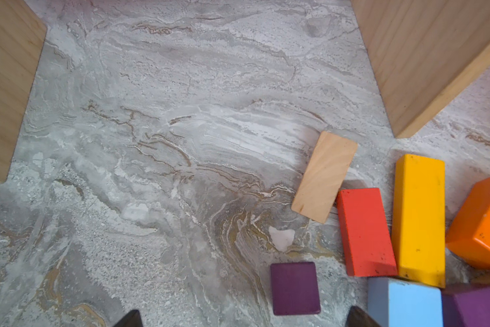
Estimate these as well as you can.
### For someone standing behind the camera and looking the same way, is the cube near (404, 305) to their right or left?
right

### Does the purple brick near (294, 280) sit sideways between the cube near (404, 305) and the image's right edge?
no

